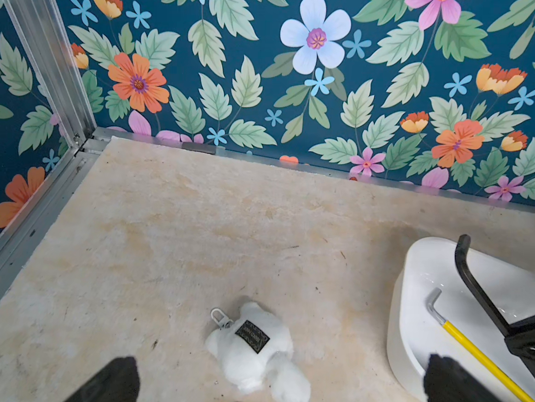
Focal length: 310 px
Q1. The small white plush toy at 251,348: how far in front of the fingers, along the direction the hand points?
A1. 130 millimetres forward.

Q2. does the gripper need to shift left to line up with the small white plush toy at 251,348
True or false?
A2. True

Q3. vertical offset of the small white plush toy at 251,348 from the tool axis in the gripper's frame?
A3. 153 millimetres down.

